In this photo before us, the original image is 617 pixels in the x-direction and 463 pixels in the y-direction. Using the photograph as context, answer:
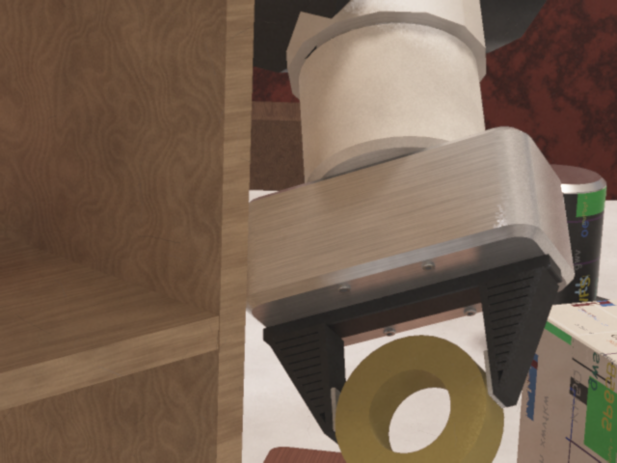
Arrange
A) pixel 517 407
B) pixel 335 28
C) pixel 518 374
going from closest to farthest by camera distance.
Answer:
pixel 518 374
pixel 335 28
pixel 517 407

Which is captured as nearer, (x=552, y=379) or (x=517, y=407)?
(x=552, y=379)

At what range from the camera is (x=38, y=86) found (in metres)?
0.628

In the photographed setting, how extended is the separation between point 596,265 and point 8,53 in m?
0.595

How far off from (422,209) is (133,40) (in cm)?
12.6

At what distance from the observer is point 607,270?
1360mm

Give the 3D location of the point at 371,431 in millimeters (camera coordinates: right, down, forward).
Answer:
(23, 73, 622)

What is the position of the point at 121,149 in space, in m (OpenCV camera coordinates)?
(-0.065, -0.029, 0.599)

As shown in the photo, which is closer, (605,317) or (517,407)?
(605,317)

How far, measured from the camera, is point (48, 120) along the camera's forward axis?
0.627 meters

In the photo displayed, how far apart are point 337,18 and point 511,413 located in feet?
1.452

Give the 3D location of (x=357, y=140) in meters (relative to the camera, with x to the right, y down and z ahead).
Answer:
(0.018, -0.035, 0.648)

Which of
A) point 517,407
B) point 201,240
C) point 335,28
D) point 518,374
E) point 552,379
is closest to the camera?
point 201,240

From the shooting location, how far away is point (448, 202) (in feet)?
2.059

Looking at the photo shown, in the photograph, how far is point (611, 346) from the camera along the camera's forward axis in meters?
0.745

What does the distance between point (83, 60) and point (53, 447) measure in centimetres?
15.5

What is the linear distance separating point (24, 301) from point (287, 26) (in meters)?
0.181

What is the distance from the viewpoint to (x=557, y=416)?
0.776m

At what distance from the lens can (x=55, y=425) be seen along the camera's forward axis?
0.657 meters

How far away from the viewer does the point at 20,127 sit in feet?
2.101

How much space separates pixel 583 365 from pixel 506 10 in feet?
0.522

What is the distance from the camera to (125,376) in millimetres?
619
